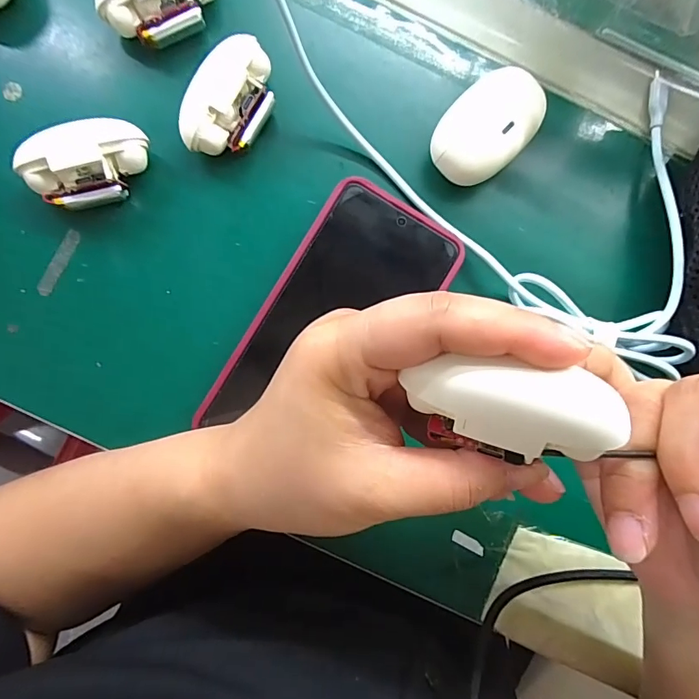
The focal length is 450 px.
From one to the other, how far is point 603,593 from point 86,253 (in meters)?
0.348

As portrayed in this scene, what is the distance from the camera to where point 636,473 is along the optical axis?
0.144 meters

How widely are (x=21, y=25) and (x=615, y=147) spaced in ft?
1.145

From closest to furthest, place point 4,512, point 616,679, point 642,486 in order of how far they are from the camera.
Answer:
point 642,486 < point 4,512 < point 616,679

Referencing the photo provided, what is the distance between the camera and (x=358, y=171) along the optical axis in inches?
10.37

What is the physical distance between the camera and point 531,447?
133mm

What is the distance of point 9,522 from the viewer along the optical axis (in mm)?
214

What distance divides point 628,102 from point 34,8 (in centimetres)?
34.8

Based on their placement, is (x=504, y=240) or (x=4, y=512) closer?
(x=4, y=512)

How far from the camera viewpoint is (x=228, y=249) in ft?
0.845

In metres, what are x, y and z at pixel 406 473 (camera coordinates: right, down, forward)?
(0.018, 0.040, 0.145)

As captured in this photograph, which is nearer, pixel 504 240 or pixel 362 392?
pixel 362 392

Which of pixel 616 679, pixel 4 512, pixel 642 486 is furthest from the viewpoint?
pixel 616 679

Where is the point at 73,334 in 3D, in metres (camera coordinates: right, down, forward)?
(-0.154, -0.008, 0.252)

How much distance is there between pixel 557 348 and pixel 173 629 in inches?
8.11

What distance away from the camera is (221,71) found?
0.765ft

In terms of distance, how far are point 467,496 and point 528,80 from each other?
22.3cm

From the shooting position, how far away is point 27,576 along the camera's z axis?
0.205 meters

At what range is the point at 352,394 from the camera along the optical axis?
0.469 feet

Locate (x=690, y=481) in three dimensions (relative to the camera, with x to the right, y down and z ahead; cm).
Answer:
(10.0, 3.9, 13.3)

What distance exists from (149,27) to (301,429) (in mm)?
235

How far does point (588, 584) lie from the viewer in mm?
260
